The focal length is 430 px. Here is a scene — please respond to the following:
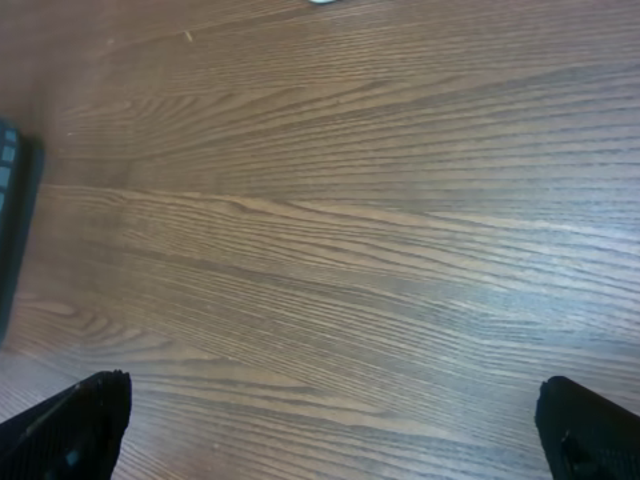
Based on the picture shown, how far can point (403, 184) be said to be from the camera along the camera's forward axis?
36.9cm

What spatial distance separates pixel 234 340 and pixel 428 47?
33.1 cm

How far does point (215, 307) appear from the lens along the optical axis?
0.451 metres

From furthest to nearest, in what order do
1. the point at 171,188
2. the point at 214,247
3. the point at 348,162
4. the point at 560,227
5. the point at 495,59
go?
the point at 171,188, the point at 214,247, the point at 348,162, the point at 495,59, the point at 560,227

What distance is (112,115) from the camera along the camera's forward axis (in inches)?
23.81

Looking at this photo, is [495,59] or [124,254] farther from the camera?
[124,254]

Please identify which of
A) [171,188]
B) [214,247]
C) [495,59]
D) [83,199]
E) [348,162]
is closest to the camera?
[495,59]

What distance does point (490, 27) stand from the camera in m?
0.355

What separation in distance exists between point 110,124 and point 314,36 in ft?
1.079

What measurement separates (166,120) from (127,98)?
9.8 centimetres

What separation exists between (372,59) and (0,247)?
0.583m

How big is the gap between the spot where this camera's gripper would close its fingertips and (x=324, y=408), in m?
0.297

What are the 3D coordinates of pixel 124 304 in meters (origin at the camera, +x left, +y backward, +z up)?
(0.233, -0.523, -0.077)

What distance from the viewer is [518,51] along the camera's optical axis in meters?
0.339

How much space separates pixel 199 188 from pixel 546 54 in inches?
14.31

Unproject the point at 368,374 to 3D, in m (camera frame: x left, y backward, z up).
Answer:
(-0.040, -0.356, -0.111)

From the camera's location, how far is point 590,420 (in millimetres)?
75

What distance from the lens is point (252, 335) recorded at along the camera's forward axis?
42.2 cm

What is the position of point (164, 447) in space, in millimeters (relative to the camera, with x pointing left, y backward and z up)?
(161, -453, -215)

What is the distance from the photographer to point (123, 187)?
0.564 metres

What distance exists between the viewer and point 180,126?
529 mm

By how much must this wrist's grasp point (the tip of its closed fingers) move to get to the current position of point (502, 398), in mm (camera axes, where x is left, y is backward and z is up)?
(-127, -208, -78)

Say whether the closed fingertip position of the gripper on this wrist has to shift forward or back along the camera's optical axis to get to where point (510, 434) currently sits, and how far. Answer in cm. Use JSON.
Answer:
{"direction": "forward", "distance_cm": 20.2}

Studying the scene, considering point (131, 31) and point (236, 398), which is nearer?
point (236, 398)

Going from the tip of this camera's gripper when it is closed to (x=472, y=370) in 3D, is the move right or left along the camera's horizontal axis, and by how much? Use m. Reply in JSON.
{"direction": "right", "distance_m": 0.110}

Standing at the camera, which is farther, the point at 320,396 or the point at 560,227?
the point at 320,396

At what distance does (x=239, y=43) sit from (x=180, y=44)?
4.06 inches
